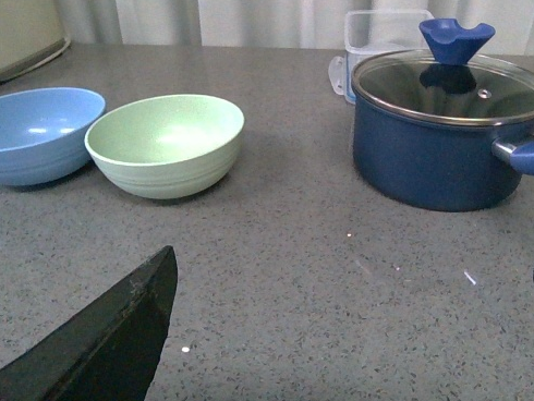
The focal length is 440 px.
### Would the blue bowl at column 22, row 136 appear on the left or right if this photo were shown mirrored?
Right.

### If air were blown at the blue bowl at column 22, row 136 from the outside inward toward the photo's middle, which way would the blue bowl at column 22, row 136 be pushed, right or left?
Right.

